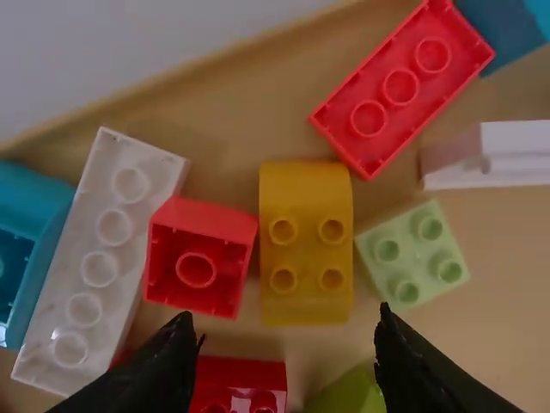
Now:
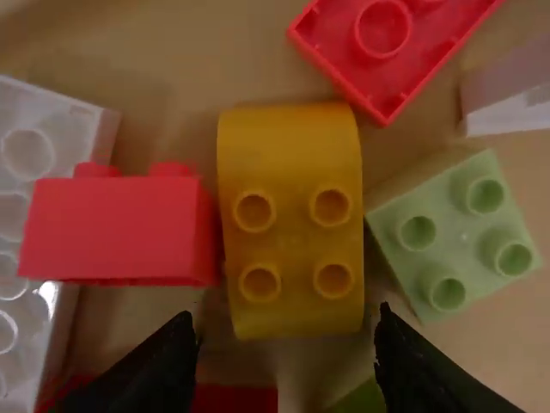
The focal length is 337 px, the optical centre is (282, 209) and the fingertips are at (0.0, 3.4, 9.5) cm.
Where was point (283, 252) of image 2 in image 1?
[300, 259]
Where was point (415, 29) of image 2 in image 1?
[389, 121]
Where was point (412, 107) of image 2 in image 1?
[386, 169]
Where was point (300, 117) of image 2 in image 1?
[314, 171]
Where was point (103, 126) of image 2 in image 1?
[182, 170]
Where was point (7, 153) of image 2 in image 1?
[116, 183]
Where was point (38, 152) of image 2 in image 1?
[135, 184]
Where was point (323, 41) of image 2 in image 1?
[330, 125]
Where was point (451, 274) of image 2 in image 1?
[410, 280]
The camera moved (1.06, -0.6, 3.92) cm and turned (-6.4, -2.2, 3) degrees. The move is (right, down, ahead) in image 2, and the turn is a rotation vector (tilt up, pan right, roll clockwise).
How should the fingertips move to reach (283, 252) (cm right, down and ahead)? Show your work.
Match in image 1: (300, 259)
Lens distortion: small
Without the rotation = (300, 259) rotated by (6.4, 2.2, -3) degrees = (314, 220)
Parallax in y = 220 - 252 = -32 px
Pixels from centre = 220 - 209 = 11 px
Depth = (focal length * move down - pixels from centre * move ahead) / parallax = (337 * (-0.6) - 11 * 3.92) / (-32) = (-202.2 - 43.12) / (-32) = -245.32 / (-32) = 7.7 cm
Right of the camera = (x - centre x) * depth / focal length = (283 - 282) * 7.7 / 337 = 0.0 cm
Down from the camera = (y - centre y) * depth / focal length = (252 - 209) * 7.7 / 337 = 1.0 cm
Offset = (right, down, depth) - fingertips = (0.0, 1.0, 7.7) - (0.0, 3.4, 9.5) = (0.0, -2.4, -1.8) cm
Between the fingers? no
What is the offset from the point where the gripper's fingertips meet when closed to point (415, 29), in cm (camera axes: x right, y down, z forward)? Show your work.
Match in image 1: (389, 121)
Lens distortion: small
Without the rotation = (389, 121) rotated by (6.4, 2.2, -3) degrees = (402, 72)
Parallax in y = 72 - 29 = 43 px
Pixels from centre = 72 - 209 = -137 px
Depth = (focal length * move down - pixels from centre * move ahead) / parallax = (337 * (-0.6) - (-137) * 3.92) / 43 = (-202.2 - (-537.04)) / 43 = 334.84 / 43 = 7.8 cm
Right of the camera = (x - centre x) * depth / focal length = (415 - 282) * 7.8 / 337 = 3.1 cm
Down from the camera = (y - centre y) * depth / focal length = (29 - 209) * 7.8 / 337 = -4.2 cm
Offset = (right, down, depth) - fingertips = (3.1, -4.2, 7.8) - (0.0, 3.4, 9.5) = (3.1, -7.6, -1.7) cm
Between the fingers? no
